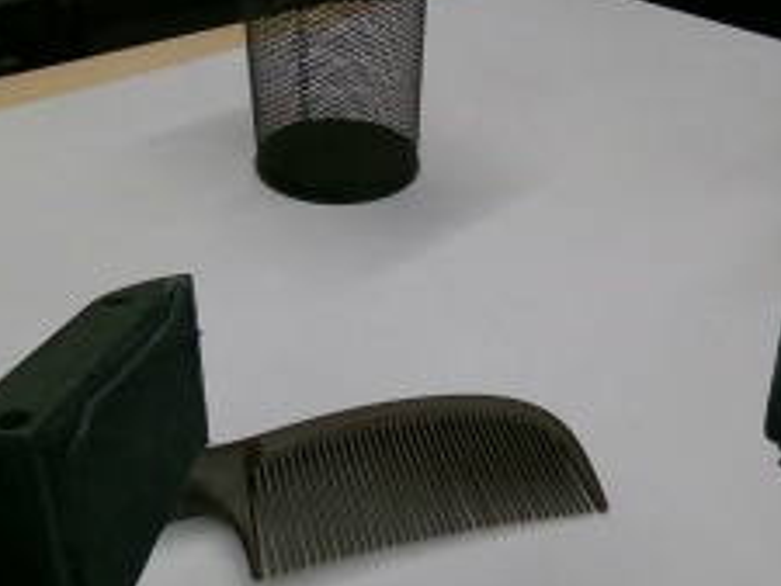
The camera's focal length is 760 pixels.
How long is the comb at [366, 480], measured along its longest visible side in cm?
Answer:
12.0
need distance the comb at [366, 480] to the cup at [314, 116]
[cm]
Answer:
17.8
